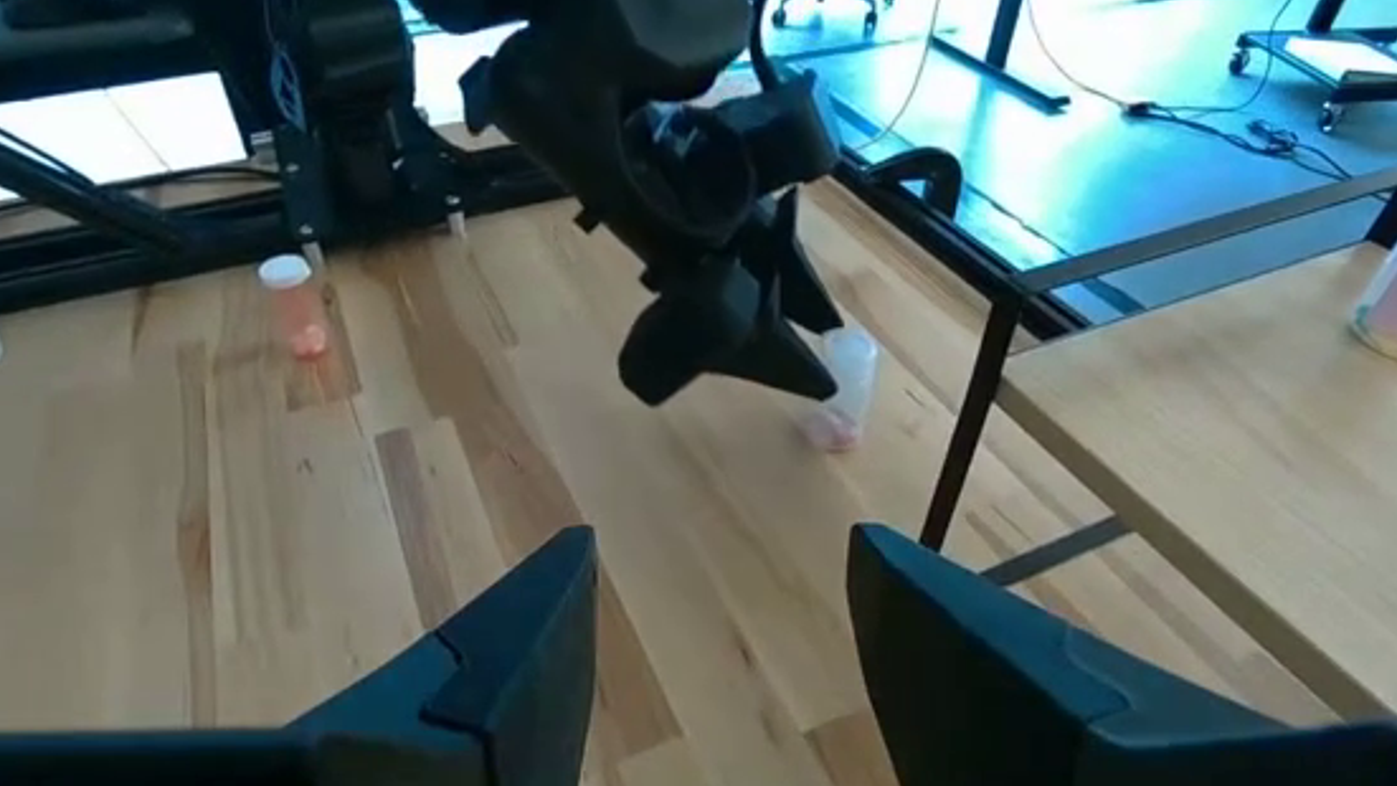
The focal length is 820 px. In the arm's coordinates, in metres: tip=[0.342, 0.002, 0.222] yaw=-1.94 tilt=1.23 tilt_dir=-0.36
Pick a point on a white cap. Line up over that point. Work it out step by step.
White cap: at (282, 272)
Going straight down, the gripper lands: below the image
Error right in the image ≈ -0.236 m
Error up in the image ≈ 0.348 m
Image right, in the arm's axes = (cos(yaw), sin(yaw)) = (cos(-1.94), sin(-1.94)) = (-0.361, -0.933)
Image up, in the arm's axes = (-sin(yaw), cos(yaw)) = (0.933, -0.361)
Move = error right · image right + error up · image up = -0.236 · (-0.361, -0.933) + 0.348 · (0.933, -0.361) = (0.410, 0.095) m
Target = tip + move = (0.342, 0.002) + (0.410, 0.095) = (0.752, 0.097) m
Length of the move = √(0.410² + 0.095²) = 0.421 m
Lined up before moving (within 0.02 m)? 0.421 ≥ 0.02, so no
